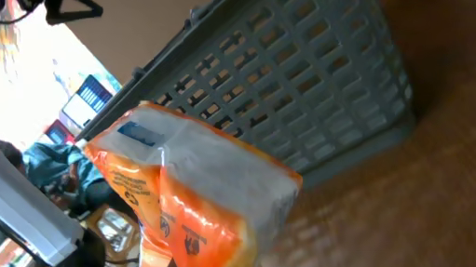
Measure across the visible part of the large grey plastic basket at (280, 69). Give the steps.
Physical size ≈ 32.7 cm
Edge pixels: (126, 85), (409, 85)
Size in pixels = 409 - 126 = 283 px
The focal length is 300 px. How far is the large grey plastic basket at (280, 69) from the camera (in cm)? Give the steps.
Depth = focal length * physical size / size in pixels = 300 * 32.7 / 283 = 34.7 cm
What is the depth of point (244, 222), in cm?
6.6
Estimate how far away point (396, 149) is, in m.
0.38
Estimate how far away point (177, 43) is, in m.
0.31
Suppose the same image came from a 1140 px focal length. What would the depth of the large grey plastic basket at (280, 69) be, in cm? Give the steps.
Depth = focal length * physical size / size in pixels = 1140 * 32.7 / 283 = 131.7 cm
